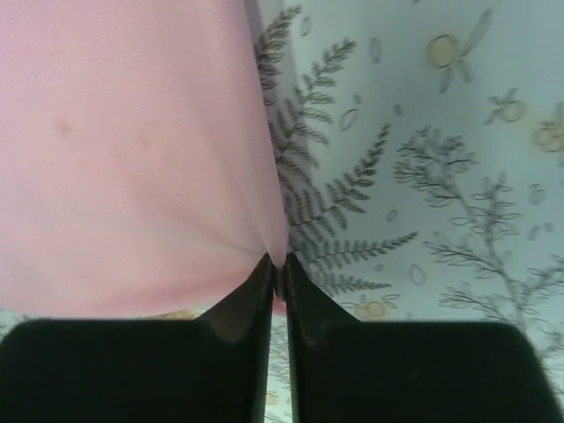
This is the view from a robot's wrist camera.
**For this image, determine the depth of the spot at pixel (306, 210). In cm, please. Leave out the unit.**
14.0

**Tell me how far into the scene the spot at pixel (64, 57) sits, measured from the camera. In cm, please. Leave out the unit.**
12.9

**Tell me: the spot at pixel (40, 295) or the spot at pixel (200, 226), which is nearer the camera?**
spot at pixel (200, 226)

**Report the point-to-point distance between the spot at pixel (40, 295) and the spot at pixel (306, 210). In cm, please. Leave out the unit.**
17.6

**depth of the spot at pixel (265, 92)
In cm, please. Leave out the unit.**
12.1

